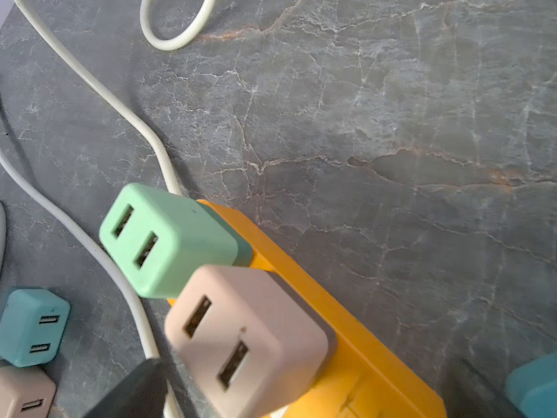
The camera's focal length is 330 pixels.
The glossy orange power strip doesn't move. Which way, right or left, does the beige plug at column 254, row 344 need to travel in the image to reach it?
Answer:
right
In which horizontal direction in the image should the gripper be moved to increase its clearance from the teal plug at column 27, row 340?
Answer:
right
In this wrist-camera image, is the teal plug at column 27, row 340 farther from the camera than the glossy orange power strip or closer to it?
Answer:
farther
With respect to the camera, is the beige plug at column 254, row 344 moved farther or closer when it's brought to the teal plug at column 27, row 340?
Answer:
farther
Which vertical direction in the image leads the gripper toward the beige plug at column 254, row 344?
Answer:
up
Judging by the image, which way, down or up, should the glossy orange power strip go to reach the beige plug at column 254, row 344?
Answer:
up
